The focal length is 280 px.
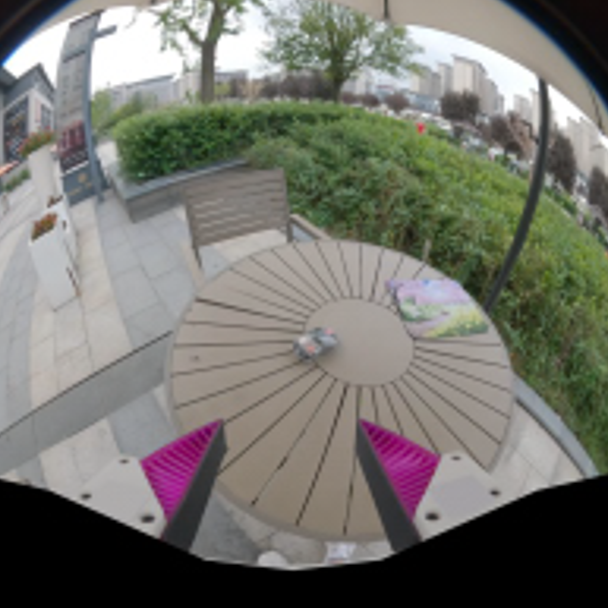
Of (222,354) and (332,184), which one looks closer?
(222,354)

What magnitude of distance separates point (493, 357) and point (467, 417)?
0.209 metres

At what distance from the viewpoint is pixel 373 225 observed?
219.2 cm

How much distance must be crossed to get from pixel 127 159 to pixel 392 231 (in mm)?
3215

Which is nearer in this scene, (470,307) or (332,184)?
(470,307)

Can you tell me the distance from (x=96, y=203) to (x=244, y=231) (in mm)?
4077

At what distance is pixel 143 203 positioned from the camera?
8.690 ft

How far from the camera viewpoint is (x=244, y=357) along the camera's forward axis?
0.545m

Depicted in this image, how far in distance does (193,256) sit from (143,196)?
7.625ft

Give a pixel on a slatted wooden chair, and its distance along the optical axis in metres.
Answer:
(240, 209), 1.211 metres

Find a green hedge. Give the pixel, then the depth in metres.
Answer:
[414,184], 1.967 metres

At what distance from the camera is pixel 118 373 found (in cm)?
132.5

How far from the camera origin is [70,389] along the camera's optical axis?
1.170m

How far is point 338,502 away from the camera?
0.349 meters

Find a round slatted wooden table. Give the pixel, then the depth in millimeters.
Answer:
(272, 395), 489 millimeters

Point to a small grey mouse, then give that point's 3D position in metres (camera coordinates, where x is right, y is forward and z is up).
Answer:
(316, 338), at (0.027, 0.573, -0.072)

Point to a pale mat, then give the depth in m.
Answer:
(436,297), 0.724 m

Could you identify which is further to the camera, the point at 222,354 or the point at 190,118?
the point at 190,118

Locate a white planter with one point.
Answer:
(58, 263)

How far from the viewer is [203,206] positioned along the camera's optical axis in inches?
44.13

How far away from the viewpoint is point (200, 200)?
43.41 inches

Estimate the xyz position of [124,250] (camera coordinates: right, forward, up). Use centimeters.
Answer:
(-175.2, 225.8, 55.6)

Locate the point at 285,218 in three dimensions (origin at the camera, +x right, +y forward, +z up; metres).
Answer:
(-0.091, 1.329, 0.425)
